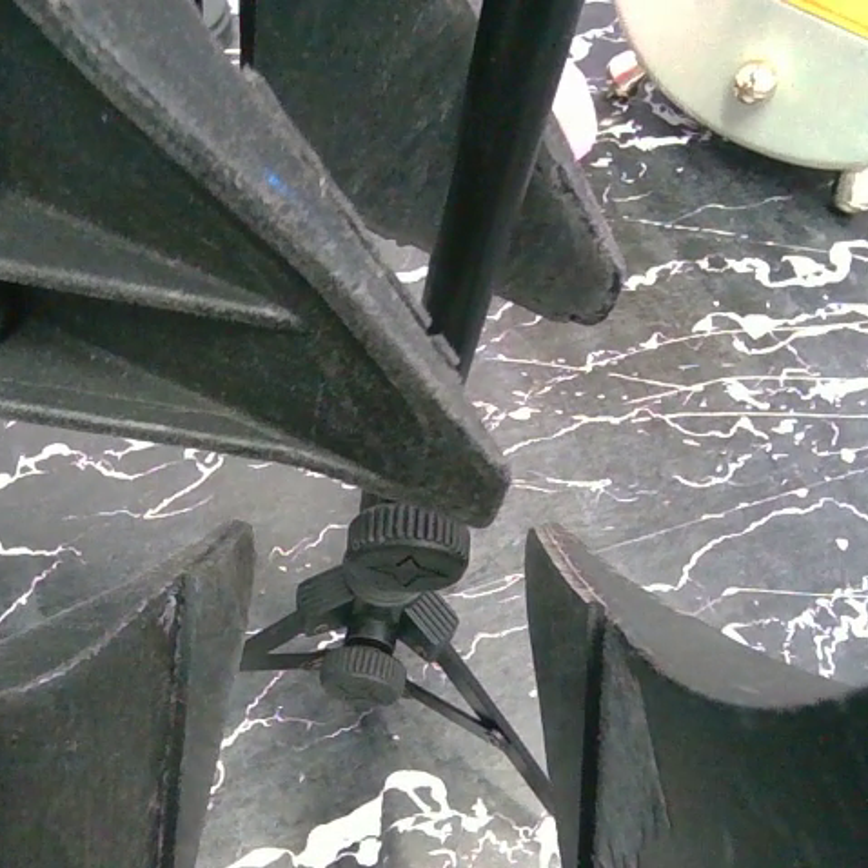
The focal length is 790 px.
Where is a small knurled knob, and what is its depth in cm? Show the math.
Location: (364, 676)
Edges: (320, 671), (405, 677)
Size in the image = √((405 − 320)² + (677 − 671)²) = 85 px
Actual size ≈ 2.1 cm
Depth = focal length × actual size ÷ size in the image = 790 × 2.1 ÷ 85 = 19.5 cm
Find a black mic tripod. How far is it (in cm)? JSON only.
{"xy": [374, 598], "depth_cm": 19.1}
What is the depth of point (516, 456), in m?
0.334
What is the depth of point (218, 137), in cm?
7.6
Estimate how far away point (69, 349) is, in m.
0.109
